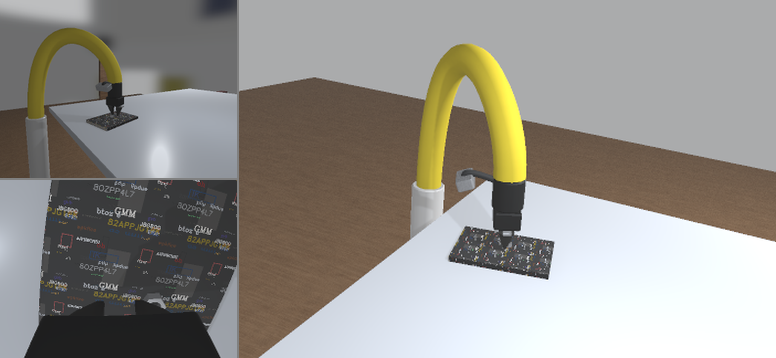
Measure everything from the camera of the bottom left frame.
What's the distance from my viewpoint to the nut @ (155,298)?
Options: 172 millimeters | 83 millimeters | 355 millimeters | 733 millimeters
172 millimeters
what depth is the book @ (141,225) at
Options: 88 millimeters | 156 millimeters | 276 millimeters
156 millimeters
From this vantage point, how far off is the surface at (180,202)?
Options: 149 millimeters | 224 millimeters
149 millimeters
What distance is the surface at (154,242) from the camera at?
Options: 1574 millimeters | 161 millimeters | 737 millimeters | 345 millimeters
161 millimeters
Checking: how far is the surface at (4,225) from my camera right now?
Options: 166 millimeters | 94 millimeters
166 millimeters
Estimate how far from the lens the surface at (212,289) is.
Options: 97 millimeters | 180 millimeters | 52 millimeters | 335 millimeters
180 millimeters
